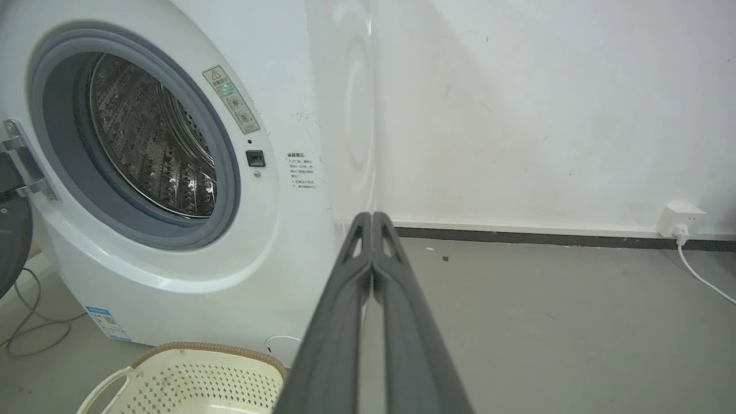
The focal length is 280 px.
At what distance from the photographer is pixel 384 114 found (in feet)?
2.62

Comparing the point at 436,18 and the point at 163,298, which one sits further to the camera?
the point at 436,18

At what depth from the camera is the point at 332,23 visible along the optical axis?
33.6 cm

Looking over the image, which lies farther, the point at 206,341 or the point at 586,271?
the point at 586,271

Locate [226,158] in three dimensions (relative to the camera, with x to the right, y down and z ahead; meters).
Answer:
(-0.184, -0.062, 0.372)

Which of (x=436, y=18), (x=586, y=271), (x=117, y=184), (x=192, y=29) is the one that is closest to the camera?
(x=192, y=29)

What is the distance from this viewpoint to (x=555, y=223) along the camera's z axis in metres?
0.87

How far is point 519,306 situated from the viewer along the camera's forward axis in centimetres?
71.9

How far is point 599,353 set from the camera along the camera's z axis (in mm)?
595

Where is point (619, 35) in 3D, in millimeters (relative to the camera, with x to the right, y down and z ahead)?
(591, -394, 625)

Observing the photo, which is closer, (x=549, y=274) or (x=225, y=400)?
(x=225, y=400)

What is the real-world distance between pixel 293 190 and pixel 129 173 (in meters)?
0.43

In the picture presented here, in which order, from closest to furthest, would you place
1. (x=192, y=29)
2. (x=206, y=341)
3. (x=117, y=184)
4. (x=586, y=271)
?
(x=192, y=29) < (x=117, y=184) < (x=206, y=341) < (x=586, y=271)

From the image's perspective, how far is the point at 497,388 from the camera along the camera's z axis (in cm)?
55.3

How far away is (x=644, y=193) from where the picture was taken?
0.79m

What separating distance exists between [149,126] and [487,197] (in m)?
0.90

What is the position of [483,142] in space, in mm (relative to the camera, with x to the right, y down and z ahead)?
(331, -176, 791)

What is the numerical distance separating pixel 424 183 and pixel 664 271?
73.8cm

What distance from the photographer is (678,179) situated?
0.76 meters

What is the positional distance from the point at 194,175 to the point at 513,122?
821 mm

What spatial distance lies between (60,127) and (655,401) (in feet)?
3.79

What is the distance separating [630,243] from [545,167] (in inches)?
15.67

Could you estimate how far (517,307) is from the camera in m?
0.72
